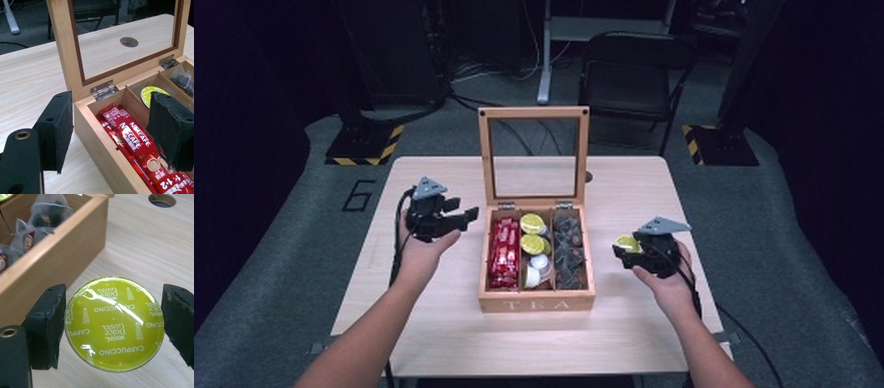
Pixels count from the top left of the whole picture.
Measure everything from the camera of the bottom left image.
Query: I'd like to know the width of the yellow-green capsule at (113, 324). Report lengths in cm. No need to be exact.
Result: Maybe 5 cm.
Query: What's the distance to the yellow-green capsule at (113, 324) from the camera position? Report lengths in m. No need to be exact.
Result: Depth: 0.09 m.
